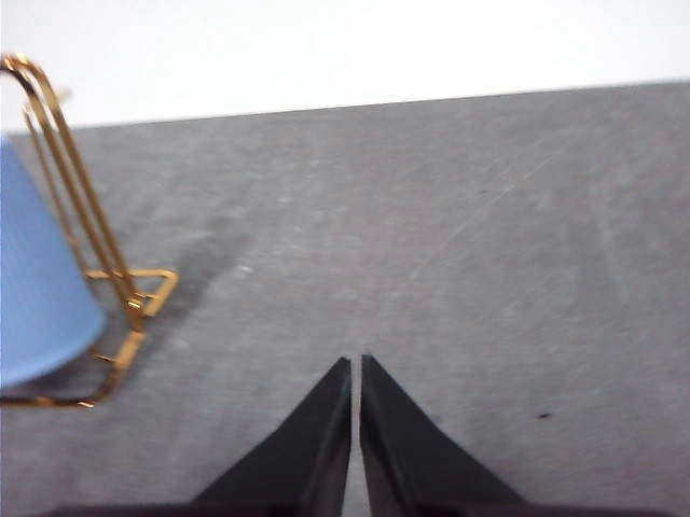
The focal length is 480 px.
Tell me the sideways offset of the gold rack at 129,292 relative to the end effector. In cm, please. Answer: 14.6cm left
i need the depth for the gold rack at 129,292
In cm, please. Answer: 31.7cm
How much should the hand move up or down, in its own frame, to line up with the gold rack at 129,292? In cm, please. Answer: 6.4cm down
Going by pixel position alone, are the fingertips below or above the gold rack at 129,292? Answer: below
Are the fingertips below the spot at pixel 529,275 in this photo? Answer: yes
